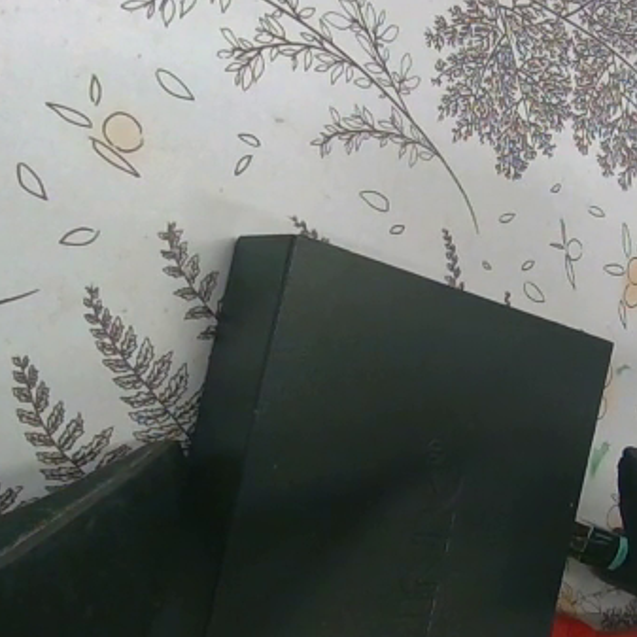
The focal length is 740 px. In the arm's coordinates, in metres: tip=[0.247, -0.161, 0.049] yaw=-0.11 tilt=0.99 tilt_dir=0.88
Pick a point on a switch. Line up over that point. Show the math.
Switch: pixel (384, 539)
Spot straight below the gripper: (384, 458)
Gap right in the image: about 0.001 m
Gap up in the image: about -0.018 m
Image right, in the arm's axes = (cos(yaw), sin(yaw)) = (cos(-0.11), sin(-0.11)) = (0.994, -0.110)
Image up, in the arm's axes = (-sin(yaw), cos(yaw)) = (0.110, 0.994)
Move = gap right * image right + gap up * image up = 0.001 * (0.994, -0.110) + (-0.018) * (0.110, 0.994) = (-0.001, -0.018) m
Target = tip + move = (0.247, -0.161) + (-0.001, -0.018) = (0.246, -0.179) m
Length of the move = sqrt((-0.001)^2 + (-0.018)^2) = 0.018 m
Lined up already (within 0.02 m)? 0.018 < 0.02, so yes
